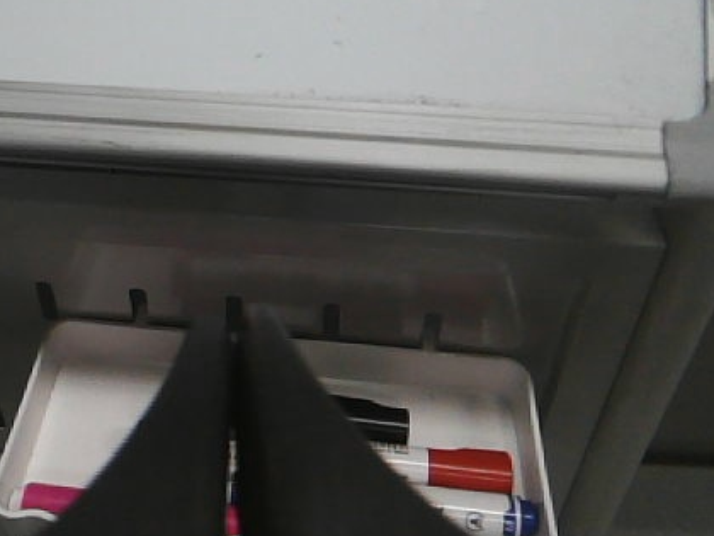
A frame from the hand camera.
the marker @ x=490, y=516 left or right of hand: right
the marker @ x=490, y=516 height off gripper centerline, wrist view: down by 6 inches
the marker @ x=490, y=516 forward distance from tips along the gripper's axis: 5 inches
